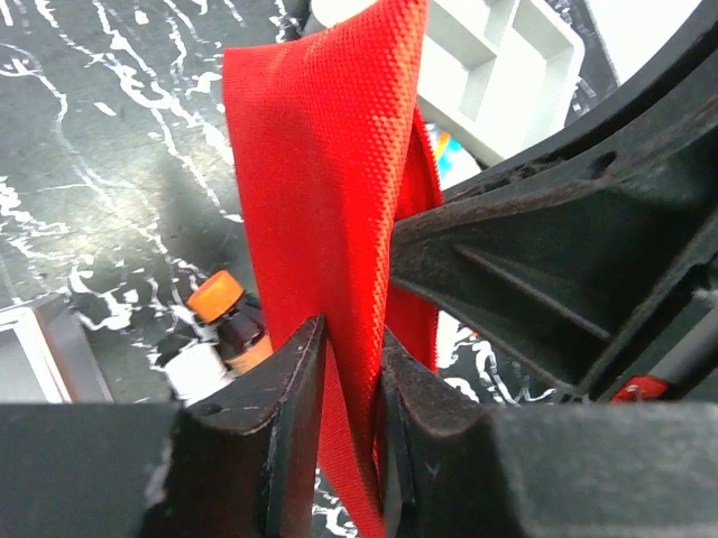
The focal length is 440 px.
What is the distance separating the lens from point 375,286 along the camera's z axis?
10.5cm

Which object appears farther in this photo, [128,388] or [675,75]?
[128,388]

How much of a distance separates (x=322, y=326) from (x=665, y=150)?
0.09 meters

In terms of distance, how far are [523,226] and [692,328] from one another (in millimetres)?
43

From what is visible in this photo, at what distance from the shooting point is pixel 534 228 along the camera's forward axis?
0.375 ft

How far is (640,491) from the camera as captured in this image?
30mm

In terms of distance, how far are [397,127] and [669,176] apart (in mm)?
55

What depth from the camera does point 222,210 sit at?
0.28m

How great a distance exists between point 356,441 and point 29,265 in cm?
20.9

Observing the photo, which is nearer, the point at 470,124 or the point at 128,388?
the point at 128,388

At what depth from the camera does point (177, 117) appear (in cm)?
26.5

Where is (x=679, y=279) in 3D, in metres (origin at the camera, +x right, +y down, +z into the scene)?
(0.070, 0.002, 0.093)

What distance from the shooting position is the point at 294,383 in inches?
3.48

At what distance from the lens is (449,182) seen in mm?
340

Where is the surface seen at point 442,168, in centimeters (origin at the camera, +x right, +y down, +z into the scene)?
(7.0, -7.9, 33.5)

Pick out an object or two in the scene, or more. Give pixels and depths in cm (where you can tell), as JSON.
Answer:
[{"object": "pouch", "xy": [325, 202]}, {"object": "orange-capped brown bottle", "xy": [230, 325], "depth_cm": 24.8}]

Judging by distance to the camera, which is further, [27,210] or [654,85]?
[27,210]

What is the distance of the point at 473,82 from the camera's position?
359mm
